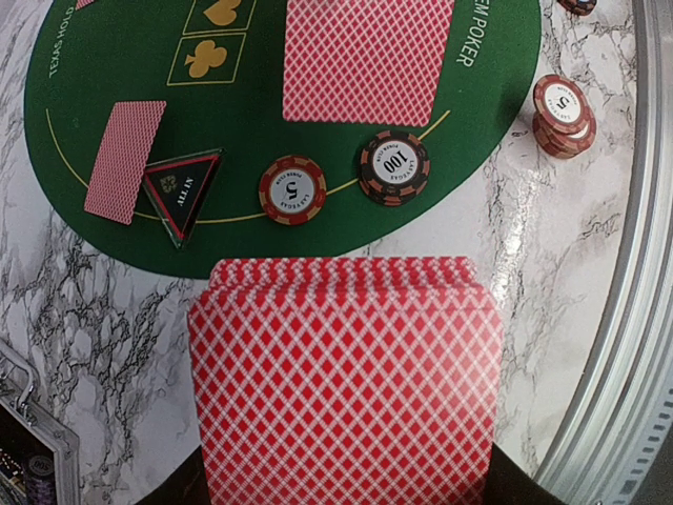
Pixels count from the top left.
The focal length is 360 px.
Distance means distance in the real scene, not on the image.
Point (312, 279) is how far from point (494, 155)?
18.2 cm
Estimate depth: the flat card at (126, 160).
21.0 cm
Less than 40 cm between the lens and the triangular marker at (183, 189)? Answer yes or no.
yes
